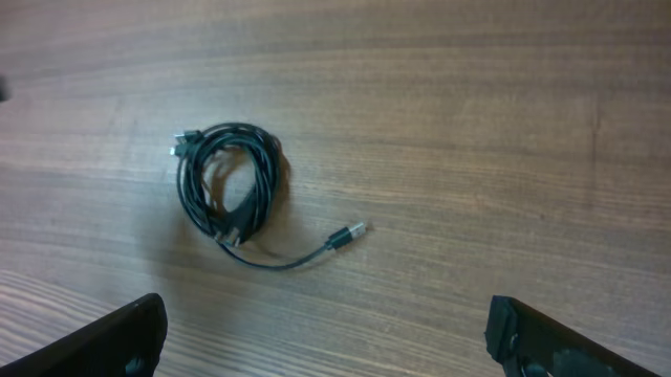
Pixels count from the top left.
At what distance from the camera does the surface at [549, 304] appear? Answer in a sentence. Along the camera's viewing axis, the surface at [549, 304] is 0.223 m out.
How much distance separates the camera from the surface at [371, 213]? Answer in a sentence. The distance between the camera and the surface at [371, 213] comes out to 0.277 m.
i need the depth for the surface at [55, 158]
Answer in a sentence. The surface at [55, 158] appears at a camera distance of 0.408 m.
